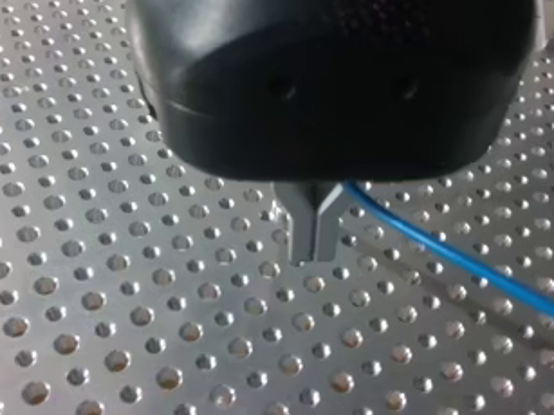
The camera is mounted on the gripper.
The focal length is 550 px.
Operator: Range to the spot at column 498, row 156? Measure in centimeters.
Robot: The camera is 31.0 cm from the spot at column 498, row 156.
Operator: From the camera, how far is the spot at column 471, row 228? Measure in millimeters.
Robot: Around 269 mm.
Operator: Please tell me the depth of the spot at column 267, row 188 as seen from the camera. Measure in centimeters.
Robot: It's 26.9 cm away.
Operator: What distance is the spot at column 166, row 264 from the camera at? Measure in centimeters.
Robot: 23.0 cm from the camera.
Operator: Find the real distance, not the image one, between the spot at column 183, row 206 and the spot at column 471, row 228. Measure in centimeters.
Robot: They're about 14.0 cm apart.
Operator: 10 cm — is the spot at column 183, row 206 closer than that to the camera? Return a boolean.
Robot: false
